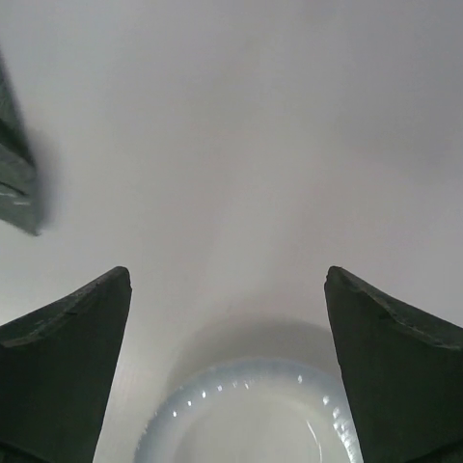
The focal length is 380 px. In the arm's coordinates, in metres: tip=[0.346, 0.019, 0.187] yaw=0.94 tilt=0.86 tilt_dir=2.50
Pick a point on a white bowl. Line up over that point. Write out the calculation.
White bowl: at (248, 414)
Going straight down, the gripper lands at: (226, 243)
Error right in the image ≈ 0.019 m
Error up in the image ≈ -0.147 m
Image right, in the arm's axes = (cos(yaw), sin(yaw)) = (cos(0.94), sin(0.94)) = (0.590, 0.808)
Image up, in the arm's axes = (-sin(yaw), cos(yaw)) = (-0.808, 0.590)
Move = error right · image right + error up · image up = 0.019 · (0.590, 0.808) + (-0.147) · (-0.808, 0.590) = (0.130, -0.071) m
Target = tip + move = (0.346, 0.019) + (0.130, -0.071) = (0.476, -0.052) m
Distance to move = √(0.130² + (-0.071)²) = 0.148 m
Lined up before the move (within 0.02 m)? 0.148 ≥ 0.02, so no
